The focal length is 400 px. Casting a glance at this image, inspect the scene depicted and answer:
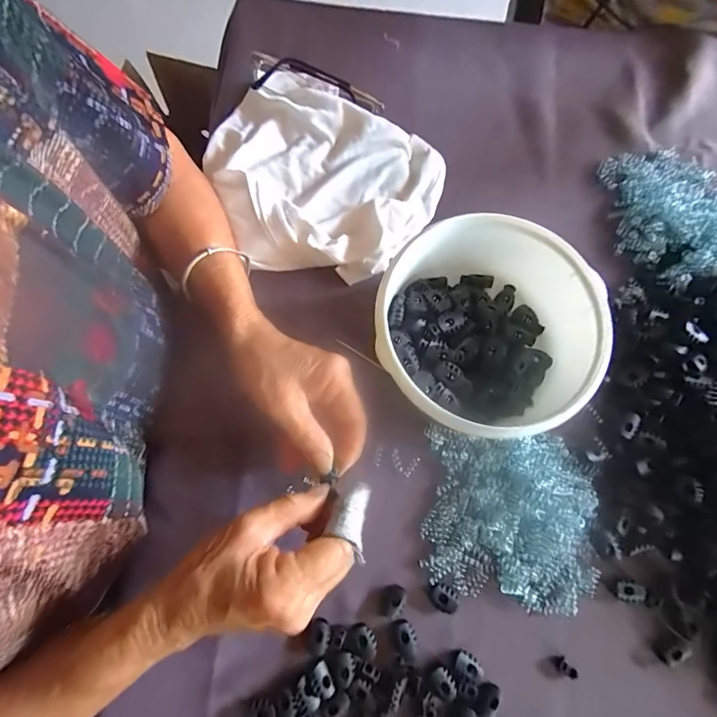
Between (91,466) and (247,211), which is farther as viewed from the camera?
(247,211)

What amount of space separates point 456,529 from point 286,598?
0.512 ft

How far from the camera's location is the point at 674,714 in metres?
0.289

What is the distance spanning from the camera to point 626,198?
38.1 centimetres

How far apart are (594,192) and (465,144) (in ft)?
0.447

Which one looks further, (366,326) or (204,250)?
(366,326)

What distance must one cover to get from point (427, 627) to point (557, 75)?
534mm

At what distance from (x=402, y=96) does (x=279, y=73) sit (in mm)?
136

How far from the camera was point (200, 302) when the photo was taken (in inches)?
12.45

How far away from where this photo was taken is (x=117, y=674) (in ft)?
0.722

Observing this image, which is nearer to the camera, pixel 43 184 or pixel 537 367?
pixel 43 184

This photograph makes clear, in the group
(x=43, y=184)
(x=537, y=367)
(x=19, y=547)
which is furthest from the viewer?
(x=537, y=367)

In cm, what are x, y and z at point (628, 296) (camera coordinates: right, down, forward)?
(24.3, -5.6, 35.9)

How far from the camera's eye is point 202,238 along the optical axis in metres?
0.313

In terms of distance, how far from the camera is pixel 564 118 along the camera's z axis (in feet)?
1.344

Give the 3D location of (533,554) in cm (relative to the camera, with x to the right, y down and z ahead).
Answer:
(13.3, 14.9, 30.4)

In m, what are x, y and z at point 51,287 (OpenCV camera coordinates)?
(-0.161, -0.037, 0.210)

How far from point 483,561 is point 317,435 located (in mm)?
166

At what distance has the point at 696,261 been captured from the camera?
350 mm

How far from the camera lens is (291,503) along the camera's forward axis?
249 mm

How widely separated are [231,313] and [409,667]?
28.7 centimetres

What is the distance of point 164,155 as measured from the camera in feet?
0.978

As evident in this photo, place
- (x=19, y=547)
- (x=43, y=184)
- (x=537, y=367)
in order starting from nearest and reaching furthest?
(x=19, y=547) → (x=43, y=184) → (x=537, y=367)
